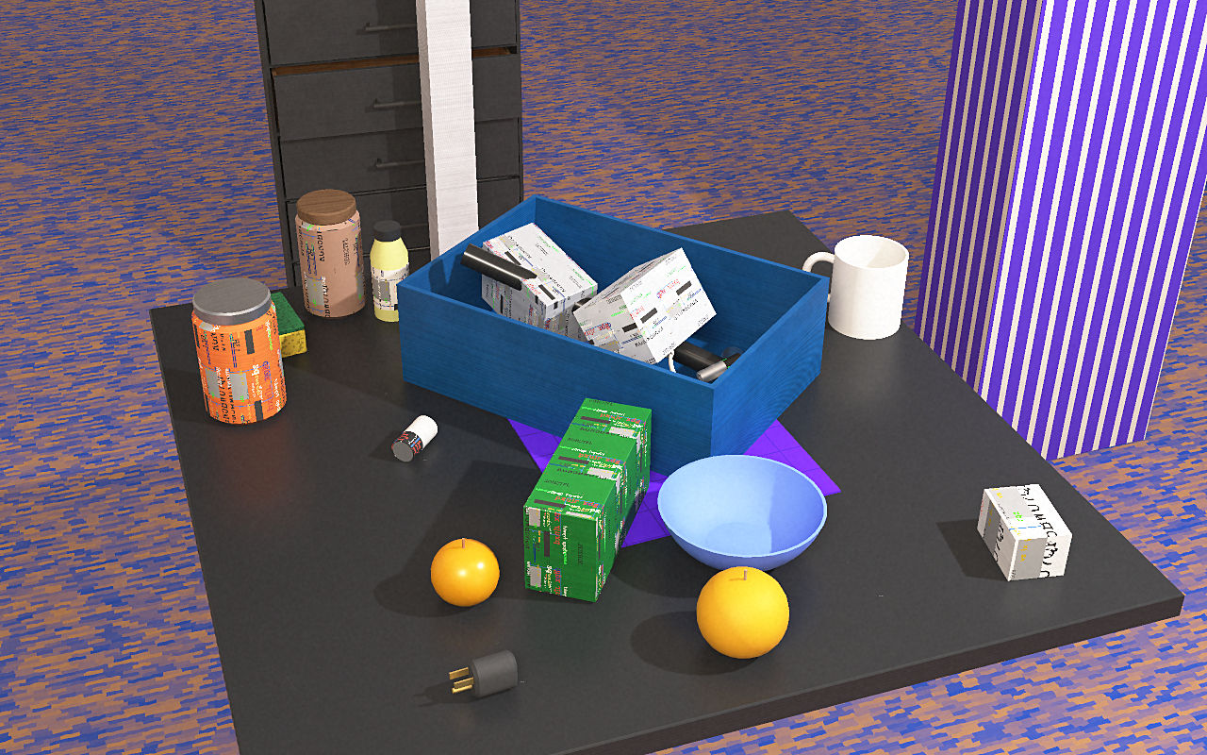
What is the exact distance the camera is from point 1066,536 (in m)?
1.38

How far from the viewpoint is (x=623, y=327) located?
4.945 ft

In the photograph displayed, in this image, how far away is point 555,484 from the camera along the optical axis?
1.36 m

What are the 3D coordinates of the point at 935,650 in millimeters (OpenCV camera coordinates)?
(287, 236, 1318)

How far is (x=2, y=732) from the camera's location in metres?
2.29

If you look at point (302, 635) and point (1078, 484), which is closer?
point (302, 635)

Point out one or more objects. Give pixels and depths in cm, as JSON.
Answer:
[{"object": "mug", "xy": [865, 289], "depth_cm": 172.7}, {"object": "bowl", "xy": [741, 511], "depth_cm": 146.6}]

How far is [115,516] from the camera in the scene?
274.2 cm

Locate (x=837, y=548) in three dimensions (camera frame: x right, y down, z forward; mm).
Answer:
(220, 161, 1435)

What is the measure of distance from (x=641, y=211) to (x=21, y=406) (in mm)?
1541

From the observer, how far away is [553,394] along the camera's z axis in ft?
5.12

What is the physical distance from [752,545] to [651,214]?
7.965 feet

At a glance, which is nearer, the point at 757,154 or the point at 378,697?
the point at 378,697

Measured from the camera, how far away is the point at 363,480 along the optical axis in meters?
1.52

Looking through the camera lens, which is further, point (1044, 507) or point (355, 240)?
point (355, 240)

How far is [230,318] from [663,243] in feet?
1.60

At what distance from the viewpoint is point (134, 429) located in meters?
2.98

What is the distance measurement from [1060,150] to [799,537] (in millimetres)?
1356
